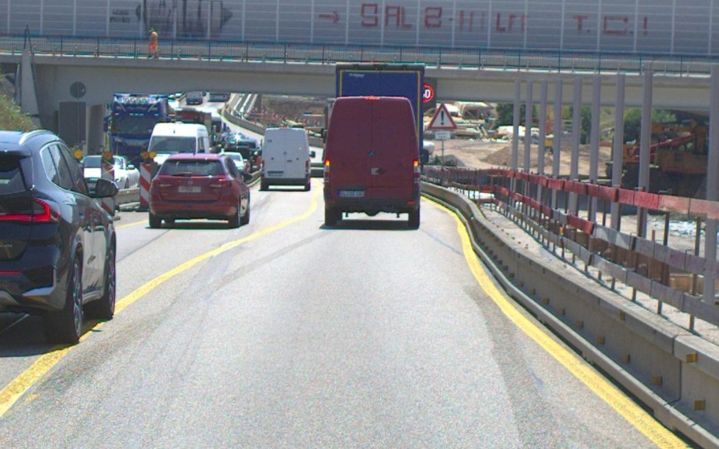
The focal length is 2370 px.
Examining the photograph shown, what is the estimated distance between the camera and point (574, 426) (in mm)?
13161

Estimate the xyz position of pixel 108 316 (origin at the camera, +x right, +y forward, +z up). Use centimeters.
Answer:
(-210, 1985, -77)

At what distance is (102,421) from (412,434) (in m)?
1.73

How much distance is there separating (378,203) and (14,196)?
30.6 meters

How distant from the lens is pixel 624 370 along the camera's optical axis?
16.6m

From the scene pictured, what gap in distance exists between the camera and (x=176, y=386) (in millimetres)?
14926

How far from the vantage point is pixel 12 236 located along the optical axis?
54.4ft

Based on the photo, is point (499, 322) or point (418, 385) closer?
point (418, 385)

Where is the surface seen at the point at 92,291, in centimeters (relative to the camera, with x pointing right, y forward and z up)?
(-199, 1761, -50)

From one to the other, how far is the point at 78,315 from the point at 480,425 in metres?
4.71

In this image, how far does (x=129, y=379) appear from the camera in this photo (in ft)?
50.1

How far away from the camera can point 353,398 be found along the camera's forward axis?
14.4 metres

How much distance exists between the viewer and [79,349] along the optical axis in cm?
1723

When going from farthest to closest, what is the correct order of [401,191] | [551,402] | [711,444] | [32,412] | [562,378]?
1. [401,191]
2. [562,378]
3. [551,402]
4. [32,412]
5. [711,444]

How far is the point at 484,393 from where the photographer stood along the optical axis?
14.8 metres

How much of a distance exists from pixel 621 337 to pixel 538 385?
1.65 m

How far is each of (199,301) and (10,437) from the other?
1069 centimetres

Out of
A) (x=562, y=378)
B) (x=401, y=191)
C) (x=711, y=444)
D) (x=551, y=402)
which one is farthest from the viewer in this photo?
(x=401, y=191)

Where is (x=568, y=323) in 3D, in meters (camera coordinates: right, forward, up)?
(1.83, 20.83, -0.86)

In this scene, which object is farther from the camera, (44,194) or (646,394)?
(44,194)

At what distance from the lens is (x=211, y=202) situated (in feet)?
148

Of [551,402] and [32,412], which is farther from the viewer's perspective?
[551,402]

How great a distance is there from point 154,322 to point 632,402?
20.9ft
